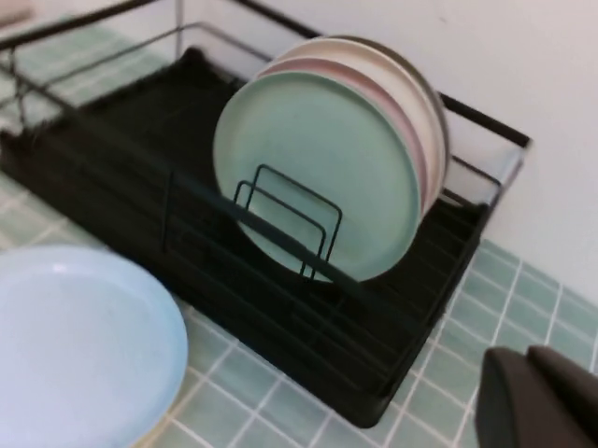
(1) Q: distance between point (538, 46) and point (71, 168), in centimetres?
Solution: They're about 46.3 centimetres apart.
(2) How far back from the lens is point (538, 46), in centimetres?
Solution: Close to 52.6 centimetres.
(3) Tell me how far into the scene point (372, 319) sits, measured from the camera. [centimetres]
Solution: Point (372, 319) sits about 49.9 centimetres away.
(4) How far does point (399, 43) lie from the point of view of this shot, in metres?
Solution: I'd estimate 0.590 metres.
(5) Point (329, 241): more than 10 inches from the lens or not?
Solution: Yes.
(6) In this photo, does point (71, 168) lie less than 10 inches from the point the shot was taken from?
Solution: No.
